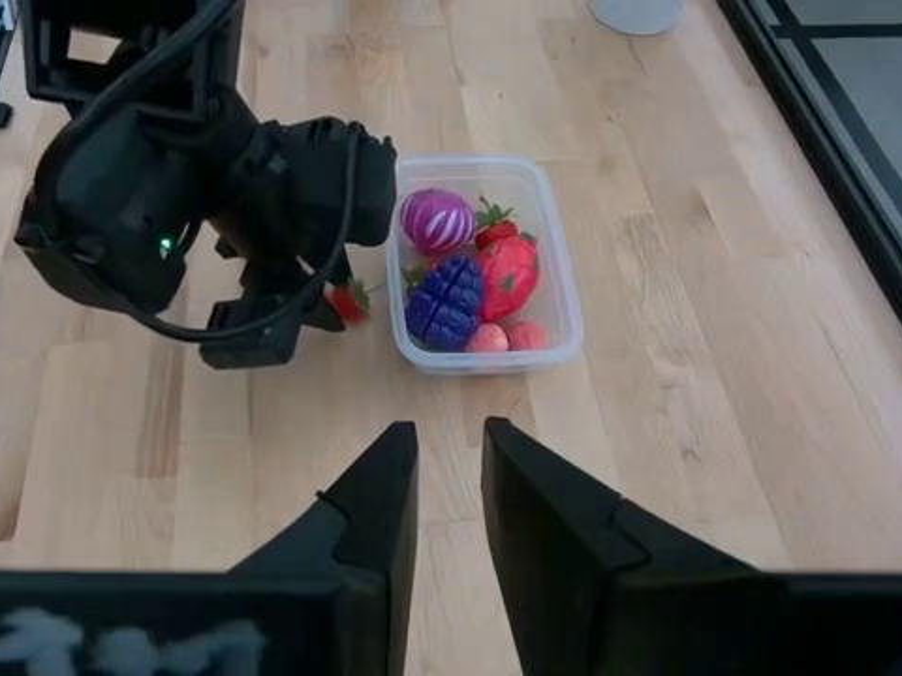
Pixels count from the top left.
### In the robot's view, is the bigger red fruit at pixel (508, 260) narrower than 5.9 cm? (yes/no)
Yes.

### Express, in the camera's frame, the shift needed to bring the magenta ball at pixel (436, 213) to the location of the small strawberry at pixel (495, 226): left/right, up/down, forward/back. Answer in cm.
Right 4.5 cm, then down 0.5 cm, then forward 2.1 cm.

